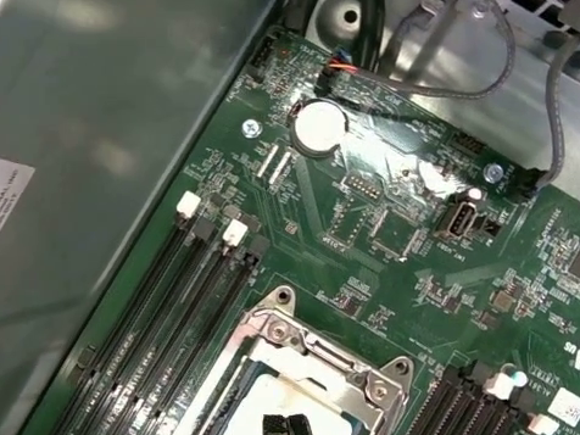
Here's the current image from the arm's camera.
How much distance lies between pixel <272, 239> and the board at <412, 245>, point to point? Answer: around 2.3 inches
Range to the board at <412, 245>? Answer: around 8.0 inches
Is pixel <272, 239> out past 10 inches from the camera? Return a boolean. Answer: false
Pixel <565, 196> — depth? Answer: around 8.2 inches
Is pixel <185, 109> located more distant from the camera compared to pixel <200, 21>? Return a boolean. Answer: true
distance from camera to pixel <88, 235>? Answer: around 5.8 inches
